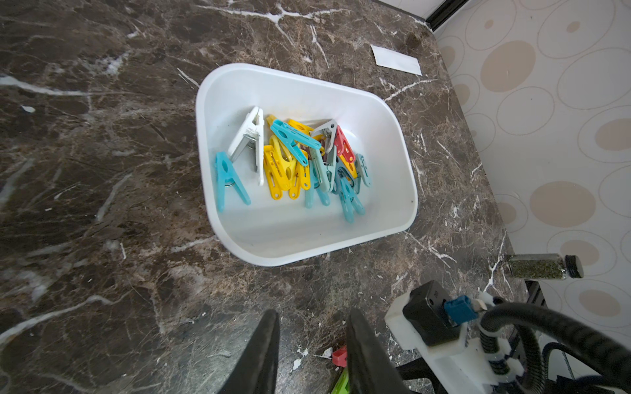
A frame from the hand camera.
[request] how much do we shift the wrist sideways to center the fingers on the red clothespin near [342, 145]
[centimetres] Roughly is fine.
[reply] 4 cm right
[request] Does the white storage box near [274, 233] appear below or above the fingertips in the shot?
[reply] above
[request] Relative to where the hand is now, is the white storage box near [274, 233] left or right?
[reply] left
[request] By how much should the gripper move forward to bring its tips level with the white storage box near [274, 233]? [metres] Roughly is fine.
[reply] ~0.13 m
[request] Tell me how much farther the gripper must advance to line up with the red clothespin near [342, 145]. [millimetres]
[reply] ~215 mm
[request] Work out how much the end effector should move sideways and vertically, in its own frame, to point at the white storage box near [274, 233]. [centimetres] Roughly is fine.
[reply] 4 cm left and 5 cm down
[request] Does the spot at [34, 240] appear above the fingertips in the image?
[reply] yes
